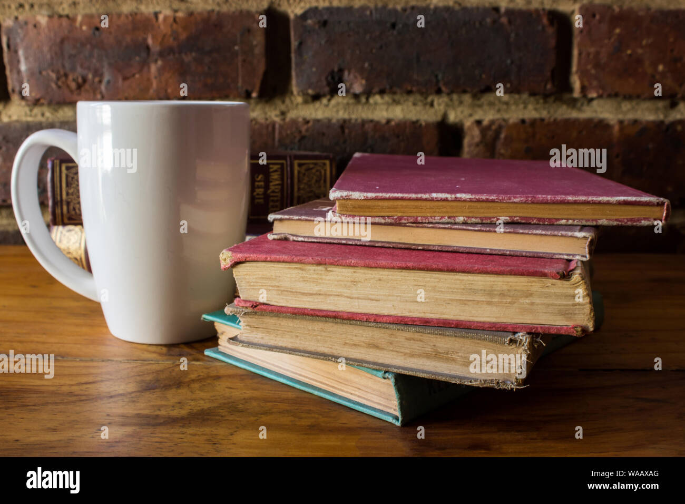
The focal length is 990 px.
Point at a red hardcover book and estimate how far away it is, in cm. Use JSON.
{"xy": [411, 287], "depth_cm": 47.2}
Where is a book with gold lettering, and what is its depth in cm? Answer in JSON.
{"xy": [265, 195], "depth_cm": 68.7}
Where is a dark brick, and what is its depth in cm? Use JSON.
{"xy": [423, 50], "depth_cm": 75.1}
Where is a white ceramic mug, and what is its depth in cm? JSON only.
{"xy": [147, 210], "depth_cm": 52.4}
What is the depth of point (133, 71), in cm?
77.0
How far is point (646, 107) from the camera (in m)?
0.761
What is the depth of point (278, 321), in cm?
49.6
